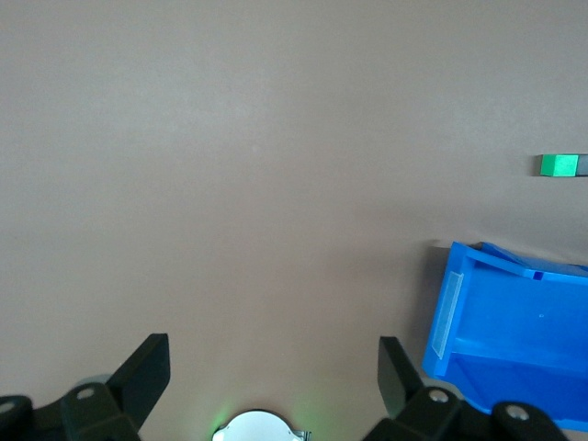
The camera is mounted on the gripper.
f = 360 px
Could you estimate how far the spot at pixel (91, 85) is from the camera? Roughly 61.0 cm.
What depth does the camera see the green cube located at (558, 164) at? Roughly 58.0 cm.
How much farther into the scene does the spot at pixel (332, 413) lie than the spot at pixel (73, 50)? Roughly 11.3 cm.
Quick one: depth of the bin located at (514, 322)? Roughly 64.9 cm.
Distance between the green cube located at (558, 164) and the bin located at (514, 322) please Roughly 28.7 cm.
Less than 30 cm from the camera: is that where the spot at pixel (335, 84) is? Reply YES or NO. NO.
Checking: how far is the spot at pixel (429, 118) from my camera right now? Roughly 59.9 cm.
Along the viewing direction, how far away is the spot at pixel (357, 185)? Roughly 62.4 cm.
